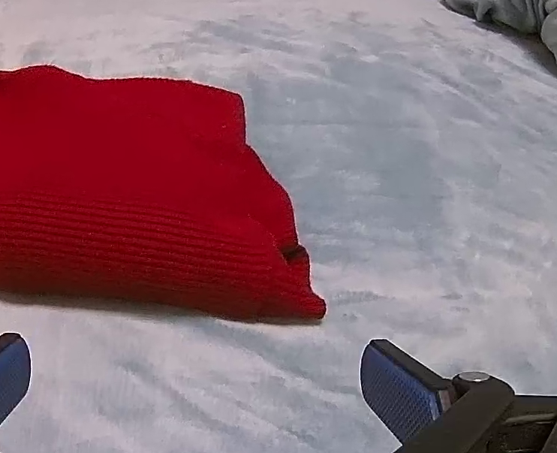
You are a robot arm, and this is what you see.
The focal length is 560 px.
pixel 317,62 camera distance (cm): 71.9
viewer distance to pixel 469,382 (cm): 9.4
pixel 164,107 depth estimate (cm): 48.3
